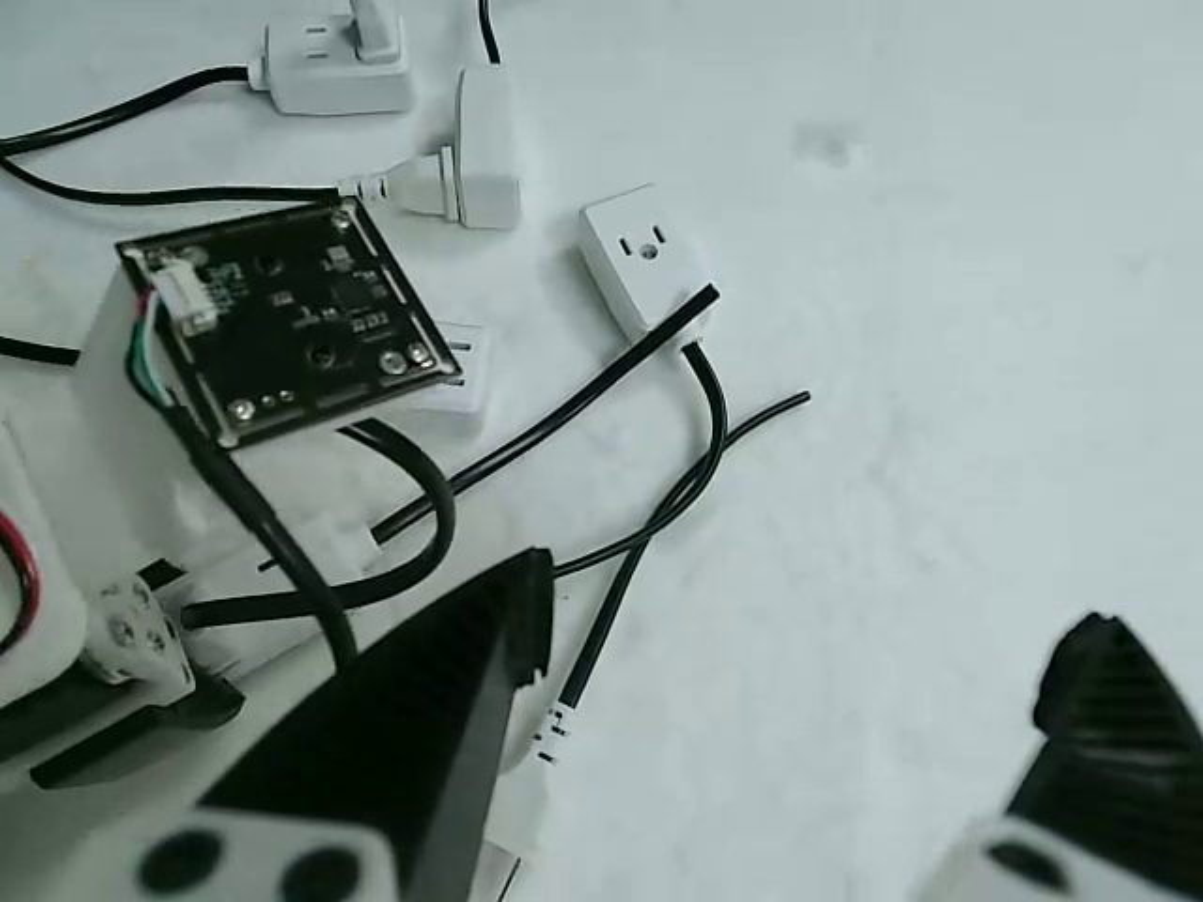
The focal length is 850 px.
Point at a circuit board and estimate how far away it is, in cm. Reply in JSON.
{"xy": [307, 329], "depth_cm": 14.0}
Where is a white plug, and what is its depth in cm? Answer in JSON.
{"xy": [324, 64], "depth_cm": 29.3}
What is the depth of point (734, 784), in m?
0.231
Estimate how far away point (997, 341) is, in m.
0.289
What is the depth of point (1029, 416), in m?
0.279
